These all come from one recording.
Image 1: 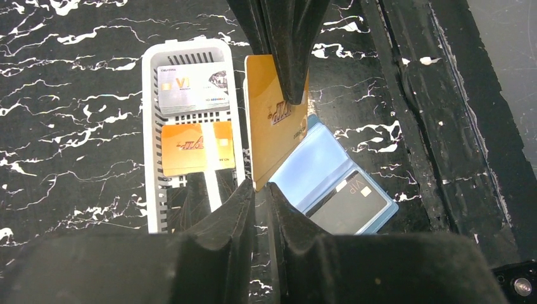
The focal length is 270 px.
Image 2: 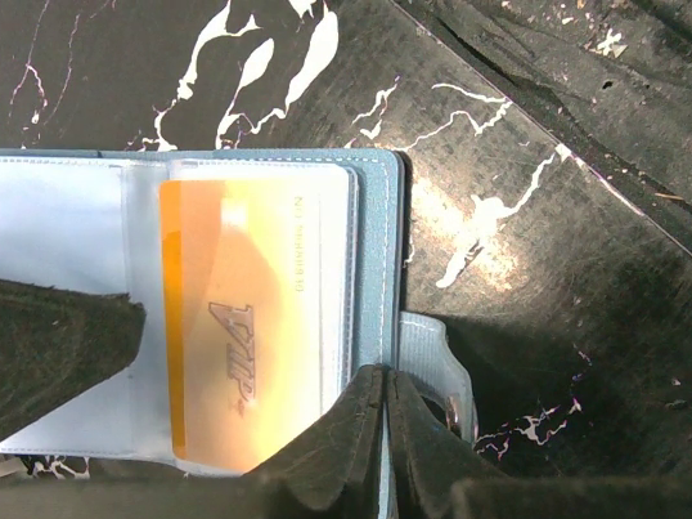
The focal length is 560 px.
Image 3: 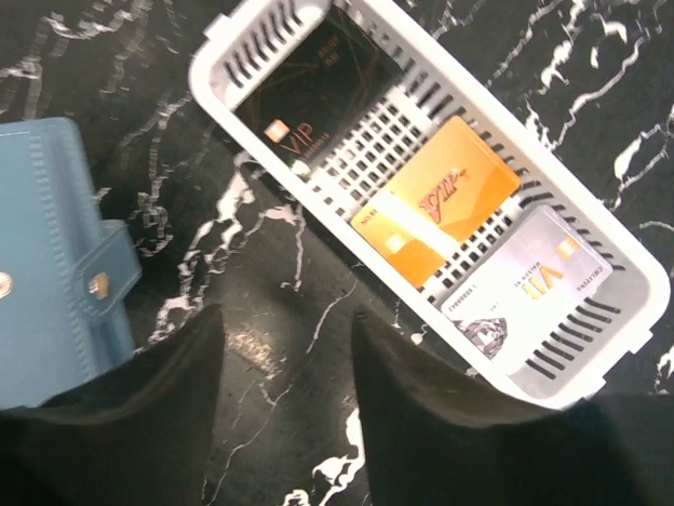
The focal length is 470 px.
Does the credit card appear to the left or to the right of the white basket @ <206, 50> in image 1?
Right
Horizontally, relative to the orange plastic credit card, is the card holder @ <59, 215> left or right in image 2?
Left
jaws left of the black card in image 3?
Yes
